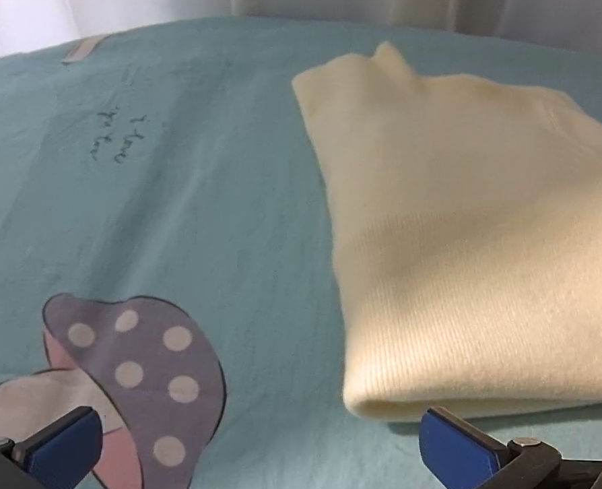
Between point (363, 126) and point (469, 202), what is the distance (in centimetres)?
9.4

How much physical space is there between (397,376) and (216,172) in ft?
0.685

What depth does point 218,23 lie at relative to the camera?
1.691 ft

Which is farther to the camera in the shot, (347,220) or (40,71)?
(40,71)

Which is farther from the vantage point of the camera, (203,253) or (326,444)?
(203,253)

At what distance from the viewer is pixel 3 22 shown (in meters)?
0.545

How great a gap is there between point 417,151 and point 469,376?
0.152 m

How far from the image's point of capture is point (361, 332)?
0.737 feet

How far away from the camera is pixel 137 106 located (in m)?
0.420

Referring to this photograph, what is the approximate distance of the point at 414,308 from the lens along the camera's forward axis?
220 mm

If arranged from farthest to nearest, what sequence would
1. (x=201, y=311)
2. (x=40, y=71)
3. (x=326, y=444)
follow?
(x=40, y=71), (x=201, y=311), (x=326, y=444)

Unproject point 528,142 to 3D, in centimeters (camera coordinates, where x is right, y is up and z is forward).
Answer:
(15.2, 7.0, 30.4)

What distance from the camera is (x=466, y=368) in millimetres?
197

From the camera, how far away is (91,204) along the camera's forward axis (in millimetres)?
341

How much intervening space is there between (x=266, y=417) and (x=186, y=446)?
41 mm

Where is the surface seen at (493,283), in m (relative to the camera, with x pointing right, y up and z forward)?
(0.093, -0.017, 0.227)

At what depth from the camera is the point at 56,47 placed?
1.773 feet

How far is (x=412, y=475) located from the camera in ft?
0.673

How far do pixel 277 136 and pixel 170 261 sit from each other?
0.133m

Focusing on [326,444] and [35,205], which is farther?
[35,205]

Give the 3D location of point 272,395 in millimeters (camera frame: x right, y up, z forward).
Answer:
(-14, -74, 237)

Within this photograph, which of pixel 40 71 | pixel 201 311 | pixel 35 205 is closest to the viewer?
pixel 201 311

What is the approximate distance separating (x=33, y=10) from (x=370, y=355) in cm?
61.2
